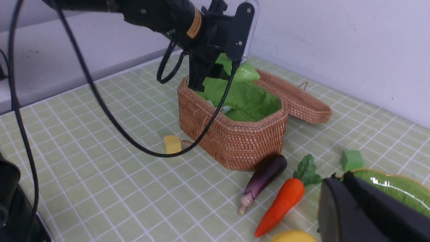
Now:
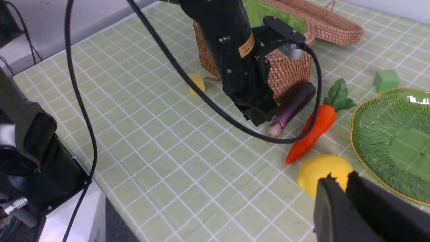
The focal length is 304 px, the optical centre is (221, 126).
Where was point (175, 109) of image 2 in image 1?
[149, 170]
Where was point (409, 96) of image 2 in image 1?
[372, 178]
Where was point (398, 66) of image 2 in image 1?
[363, 147]
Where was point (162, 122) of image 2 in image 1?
[134, 182]
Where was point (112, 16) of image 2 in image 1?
[99, 72]
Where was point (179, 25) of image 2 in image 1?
[163, 88]
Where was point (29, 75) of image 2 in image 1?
[3, 121]
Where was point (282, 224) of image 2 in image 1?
out of view
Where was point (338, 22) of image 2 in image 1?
[310, 101]
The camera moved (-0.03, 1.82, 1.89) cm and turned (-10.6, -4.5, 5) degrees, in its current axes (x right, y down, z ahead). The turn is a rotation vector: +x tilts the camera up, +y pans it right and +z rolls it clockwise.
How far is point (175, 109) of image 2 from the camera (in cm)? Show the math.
Same point in image 1: (149, 170)
Lens distortion: small
Without the rotation = (149, 170) rotated by (10.6, 4.5, -5) degrees = (176, 118)
Parallax in y = 118 − 109 = 9 px, too small to triangulate
Depth ≈ 67.5 cm
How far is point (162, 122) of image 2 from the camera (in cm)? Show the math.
Same point in image 1: (134, 182)
Lens distortion: small
Without the rotation = (134, 182) rotated by (10.6, 4.5, -5) degrees = (163, 131)
Parallax in y = 131 − 122 = 9 px, too small to triangulate
Depth ≈ 65.3 cm
